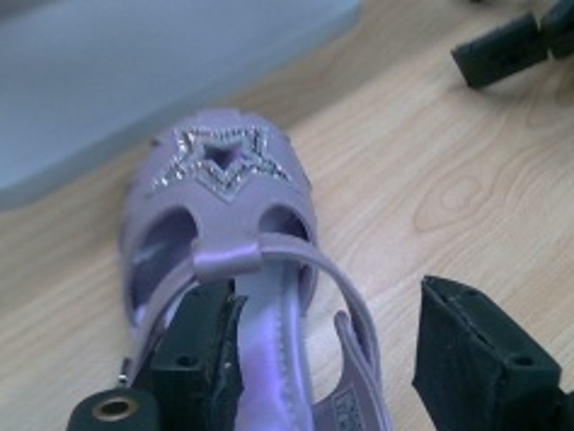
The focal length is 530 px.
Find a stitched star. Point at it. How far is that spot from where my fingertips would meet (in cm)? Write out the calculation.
Where the fingertips would meet: at (318, 325), depth: about 11.4 cm
Stitched star: at (221, 153), depth: about 17.1 cm
Ahead = object depth - fingertip depth = 17.1 - 11.4 = 5.7 cm
Right of the fingertips: about -2.7 cm
Down from the fingertips: about -5.2 cm
Total distance = sqrt(ahead^2 + right^2 + down^2) = sqrt(5.7^2 + (-2.7)^2 + (-5.2)^2) = 8.2 cm
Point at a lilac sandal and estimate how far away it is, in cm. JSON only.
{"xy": [219, 214], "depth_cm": 14.9}
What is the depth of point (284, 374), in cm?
17.5
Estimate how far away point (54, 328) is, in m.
0.186
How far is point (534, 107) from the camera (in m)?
0.270
